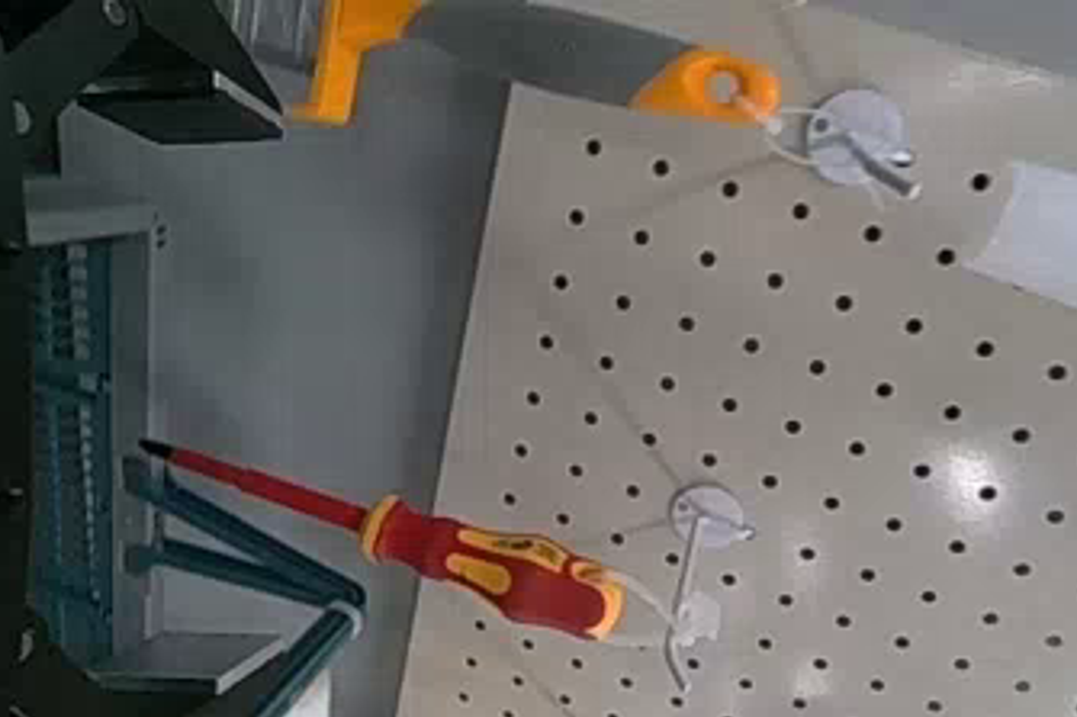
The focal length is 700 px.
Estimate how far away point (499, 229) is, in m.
0.302
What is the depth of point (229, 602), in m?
0.474
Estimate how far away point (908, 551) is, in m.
0.313
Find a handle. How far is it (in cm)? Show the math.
Location: (551, 589)
Edges: (361, 533), (621, 605)
Span in pixels = sqrt((621 - 361)**2 + (605 - 533)**2) = 270 px
Real span ~ 10.0 cm
Distance = focal length * real span / span in pixels = 700 * 10.0 / 270 = 25.9 cm
